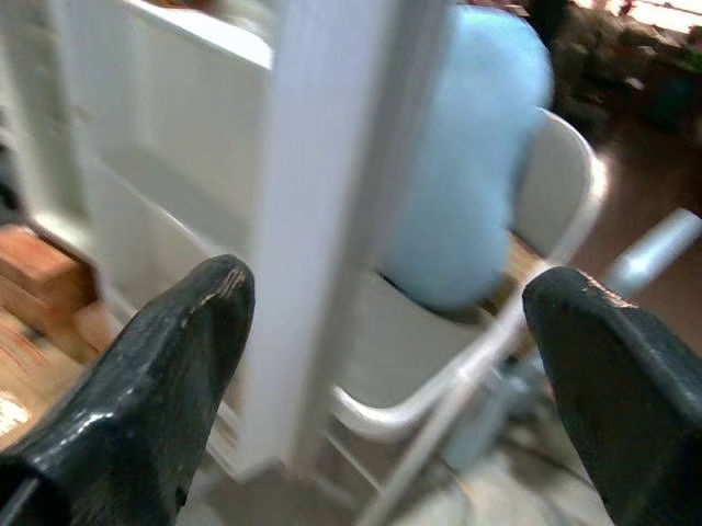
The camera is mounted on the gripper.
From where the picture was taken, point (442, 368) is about 66.4 centimetres away.
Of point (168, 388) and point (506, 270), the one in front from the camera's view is point (168, 388).
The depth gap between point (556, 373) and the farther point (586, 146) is 55.0 centimetres.
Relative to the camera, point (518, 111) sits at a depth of 62.5 centimetres.
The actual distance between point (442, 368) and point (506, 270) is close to 19.9 centimetres.
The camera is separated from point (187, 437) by 7.2 centimetres.
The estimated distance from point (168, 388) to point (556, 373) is 7.3 centimetres.
